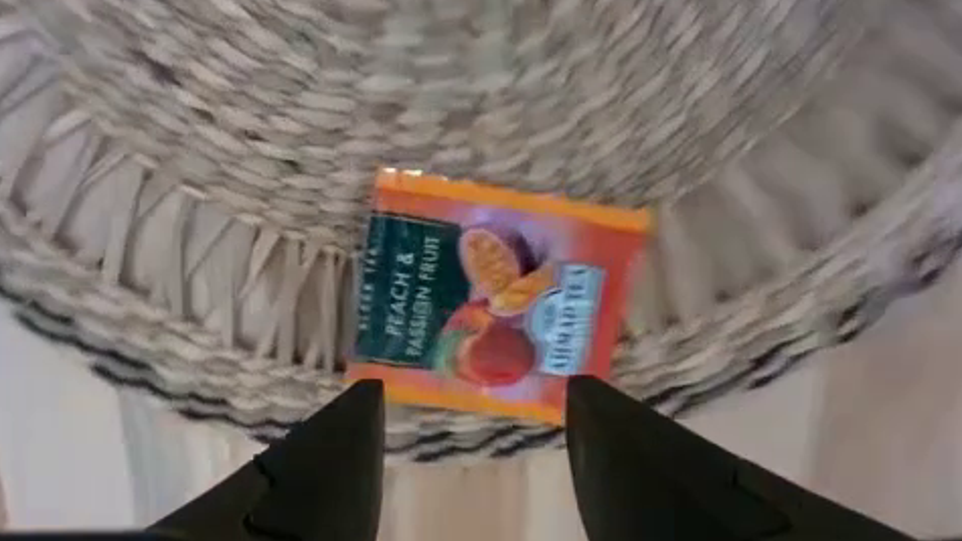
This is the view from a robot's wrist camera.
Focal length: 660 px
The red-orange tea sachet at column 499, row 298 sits 8 centimetres from the gripper's fingertips.
